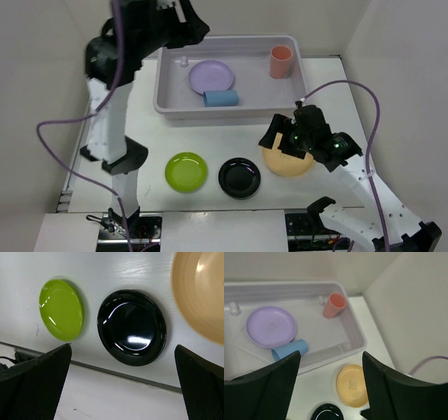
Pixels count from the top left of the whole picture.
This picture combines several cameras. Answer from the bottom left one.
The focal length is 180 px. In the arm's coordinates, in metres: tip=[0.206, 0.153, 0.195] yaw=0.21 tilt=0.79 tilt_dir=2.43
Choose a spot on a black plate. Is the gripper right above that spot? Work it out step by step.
Black plate: at (133, 327)
Spot straight below the gripper: (179, 315)
Error right in the image ≈ -0.092 m
Error up in the image ≈ -0.039 m
Image right, in the arm's axes = (cos(yaw), sin(yaw)) = (cos(0.21), sin(0.21)) = (0.978, 0.208)
Image up, in the arm's axes = (-sin(yaw), cos(yaw)) = (-0.208, 0.978)
Move = error right * image right + error up * image up = -0.092 * (0.978, 0.208) + (-0.039) * (-0.208, 0.978) = (-0.082, -0.057) m
New position = tip + move = (0.206, 0.153) + (-0.082, -0.057) = (0.124, 0.096) m
Distance to move = sqrt((-0.082)^2 + (-0.057)^2) = 0.100 m
Lined up (within 0.02 m)? 0.100 >= 0.02, so no
